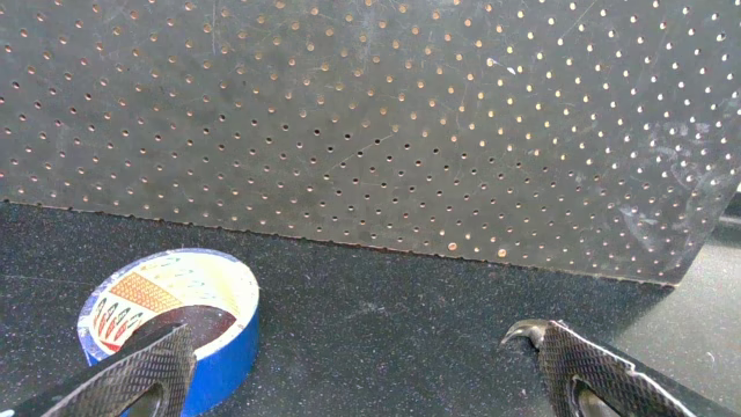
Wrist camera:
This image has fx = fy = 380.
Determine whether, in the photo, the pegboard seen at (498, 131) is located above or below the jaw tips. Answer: above
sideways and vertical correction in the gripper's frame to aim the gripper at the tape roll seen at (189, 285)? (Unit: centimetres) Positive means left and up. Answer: (+12.3, -9.0)
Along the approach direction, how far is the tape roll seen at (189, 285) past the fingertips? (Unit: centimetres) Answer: 12.5
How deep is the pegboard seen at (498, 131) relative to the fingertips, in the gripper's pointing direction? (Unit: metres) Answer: 0.249
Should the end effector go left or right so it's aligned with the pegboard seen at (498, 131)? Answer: right
